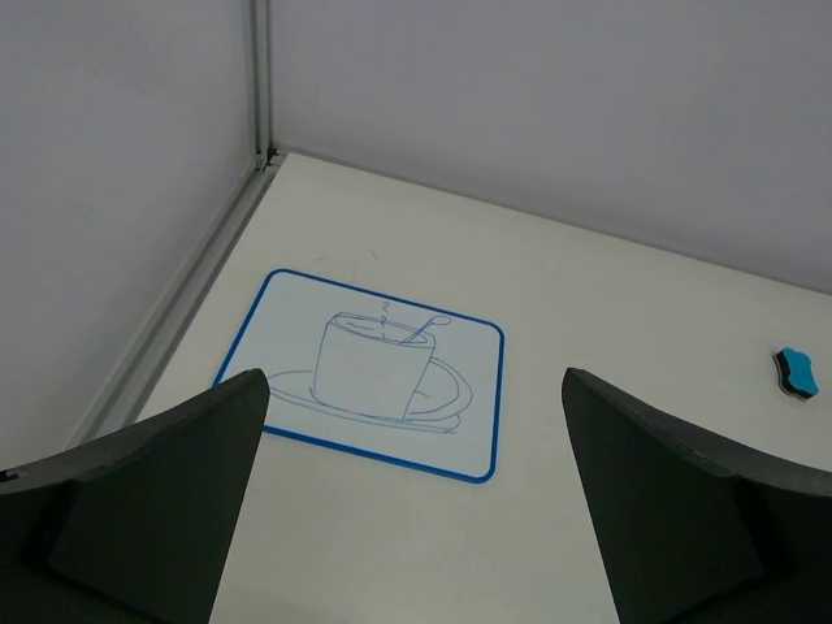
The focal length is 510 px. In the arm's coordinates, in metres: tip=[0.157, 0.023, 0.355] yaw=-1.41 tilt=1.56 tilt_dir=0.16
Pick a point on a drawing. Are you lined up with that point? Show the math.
Drawing: at (377, 376)
Spot straight below the gripper: (346, 601)
Offset right in the picture ≈ 0.015 m
Offset up in the picture ≈ 0.222 m
Picture right, in the arm's axes = (cos(yaw), sin(yaw)) = (cos(-1.41), sin(-1.41)) = (0.160, -0.987)
Picture up, in the arm's axes = (-sin(yaw), cos(yaw)) = (0.987, 0.160)
Move = offset right * picture right + offset up * picture up = 0.015 * (0.160, -0.987) + 0.222 * (0.987, 0.160) = (0.222, 0.021) m
New position = tip + move = (0.157, 0.023) + (0.222, 0.021) = (0.379, 0.044) m
Distance to move = sqrt(0.222^2 + 0.021^2) = 0.223 m
Lined up (within 0.02 m)? 0.223 >= 0.02, so no
